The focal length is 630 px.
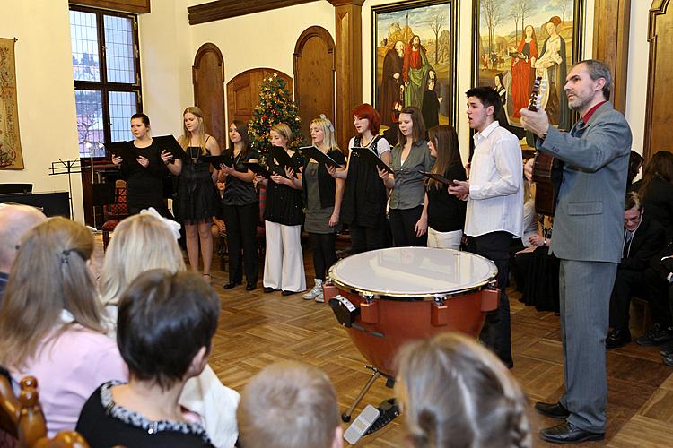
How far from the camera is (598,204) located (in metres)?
2.88

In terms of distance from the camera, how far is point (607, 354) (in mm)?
4195

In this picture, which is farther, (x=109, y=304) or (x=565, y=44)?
(x=565, y=44)

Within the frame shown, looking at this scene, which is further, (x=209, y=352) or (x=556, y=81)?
(x=556, y=81)

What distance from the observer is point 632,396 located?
138 inches

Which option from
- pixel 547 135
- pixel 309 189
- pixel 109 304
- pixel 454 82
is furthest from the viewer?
pixel 454 82

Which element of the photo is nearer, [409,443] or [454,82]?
[409,443]

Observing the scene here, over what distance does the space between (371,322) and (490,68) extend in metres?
4.99

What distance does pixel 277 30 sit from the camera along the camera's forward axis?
30.1 ft

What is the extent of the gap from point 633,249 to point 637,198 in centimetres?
37

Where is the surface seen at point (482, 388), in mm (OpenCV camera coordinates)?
(250, 283, 1085)

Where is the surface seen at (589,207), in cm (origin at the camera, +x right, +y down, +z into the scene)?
(116, -8, 289)

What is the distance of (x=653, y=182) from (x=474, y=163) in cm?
182

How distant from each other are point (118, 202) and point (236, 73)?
3.09 m

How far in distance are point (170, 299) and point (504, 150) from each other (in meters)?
2.72

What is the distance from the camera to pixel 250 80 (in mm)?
9594

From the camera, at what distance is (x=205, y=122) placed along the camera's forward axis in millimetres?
10352

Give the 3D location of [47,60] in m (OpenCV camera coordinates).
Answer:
(-4.16, -2.35, 9.08)

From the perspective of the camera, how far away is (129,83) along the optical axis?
428 inches

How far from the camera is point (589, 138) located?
2.83m

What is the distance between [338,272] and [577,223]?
1.18m

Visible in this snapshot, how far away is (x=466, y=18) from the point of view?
7254mm

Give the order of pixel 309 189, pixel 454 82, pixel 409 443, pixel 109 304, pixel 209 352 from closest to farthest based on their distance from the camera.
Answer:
pixel 409 443 < pixel 209 352 < pixel 109 304 < pixel 309 189 < pixel 454 82
